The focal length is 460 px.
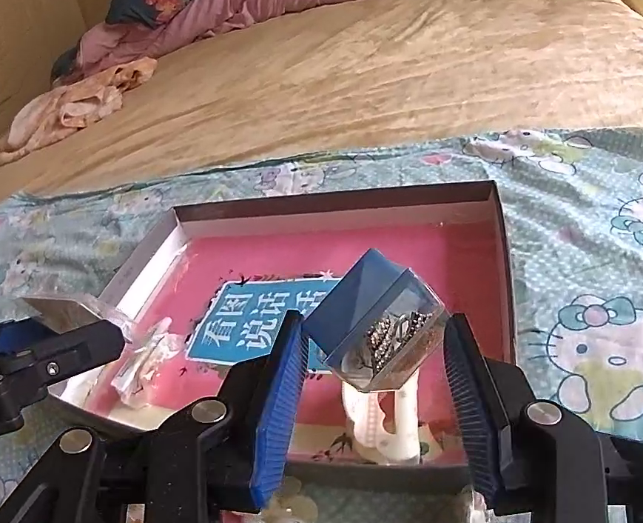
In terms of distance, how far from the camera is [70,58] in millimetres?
1312

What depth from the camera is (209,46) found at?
1.297 metres

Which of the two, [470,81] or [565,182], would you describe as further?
[470,81]

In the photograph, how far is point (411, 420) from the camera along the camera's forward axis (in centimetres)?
20.9

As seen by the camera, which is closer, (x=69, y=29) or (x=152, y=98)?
(x=152, y=98)

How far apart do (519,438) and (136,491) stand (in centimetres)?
6.8

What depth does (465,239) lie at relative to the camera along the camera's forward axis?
1.109ft

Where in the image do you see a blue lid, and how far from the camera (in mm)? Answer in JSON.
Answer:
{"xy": [357, 295], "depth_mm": 128}

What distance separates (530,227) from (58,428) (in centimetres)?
39.9

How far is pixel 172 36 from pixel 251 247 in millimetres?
1317

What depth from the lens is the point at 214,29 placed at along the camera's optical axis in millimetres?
1411

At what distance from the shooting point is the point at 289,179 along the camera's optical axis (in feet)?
1.576

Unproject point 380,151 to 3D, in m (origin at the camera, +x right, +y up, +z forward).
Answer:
(0.063, 0.118, 0.476)

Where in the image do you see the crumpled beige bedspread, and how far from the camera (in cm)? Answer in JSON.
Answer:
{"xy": [380, 75], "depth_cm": 67.1}

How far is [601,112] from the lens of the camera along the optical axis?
439mm

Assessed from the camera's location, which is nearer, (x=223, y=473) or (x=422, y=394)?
(x=223, y=473)

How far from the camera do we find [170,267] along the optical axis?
41.7 cm

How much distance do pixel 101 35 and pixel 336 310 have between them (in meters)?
1.591

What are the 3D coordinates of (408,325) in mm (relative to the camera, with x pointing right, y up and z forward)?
(24, -19, 128)
